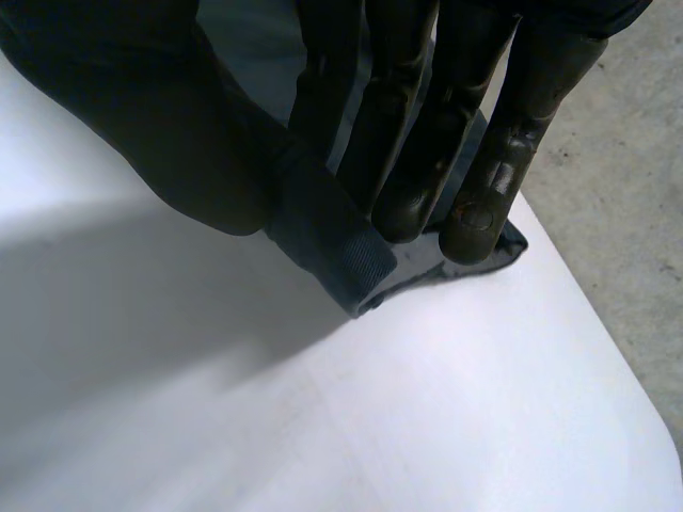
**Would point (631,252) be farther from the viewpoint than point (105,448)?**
yes

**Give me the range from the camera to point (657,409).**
60.4cm

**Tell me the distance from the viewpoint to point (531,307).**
45.0cm

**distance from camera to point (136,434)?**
14.8cm

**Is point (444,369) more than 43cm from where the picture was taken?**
no

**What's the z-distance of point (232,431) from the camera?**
17.0cm

